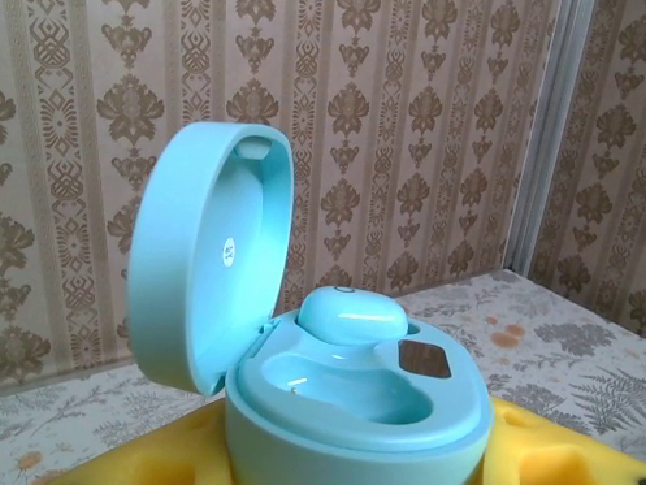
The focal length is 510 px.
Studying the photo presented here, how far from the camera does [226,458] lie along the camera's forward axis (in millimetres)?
68

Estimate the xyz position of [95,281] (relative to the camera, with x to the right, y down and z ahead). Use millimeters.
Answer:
(-266, 46, 604)

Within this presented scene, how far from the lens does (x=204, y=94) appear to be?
591 mm

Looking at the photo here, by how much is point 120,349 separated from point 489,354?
488 mm

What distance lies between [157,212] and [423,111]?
754mm

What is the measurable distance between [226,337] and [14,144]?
52.7 centimetres

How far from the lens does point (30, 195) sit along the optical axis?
53.7 cm

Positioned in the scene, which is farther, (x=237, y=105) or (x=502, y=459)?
(x=237, y=105)

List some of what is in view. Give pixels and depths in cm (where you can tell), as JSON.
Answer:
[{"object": "teal charging case", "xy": [355, 449], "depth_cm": 5.8}, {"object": "lid", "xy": [206, 254]}]

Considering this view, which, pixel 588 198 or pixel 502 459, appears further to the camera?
pixel 588 198

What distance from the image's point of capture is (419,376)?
0.076 m

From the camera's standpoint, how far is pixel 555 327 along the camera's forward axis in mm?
771

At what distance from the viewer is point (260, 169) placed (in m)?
0.097

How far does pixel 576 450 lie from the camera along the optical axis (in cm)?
6.6

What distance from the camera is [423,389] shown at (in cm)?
7.2

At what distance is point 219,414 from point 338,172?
65.9 centimetres

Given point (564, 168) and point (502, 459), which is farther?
point (564, 168)

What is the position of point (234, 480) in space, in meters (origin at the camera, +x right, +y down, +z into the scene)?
(-0.012, 0.031, 0.067)
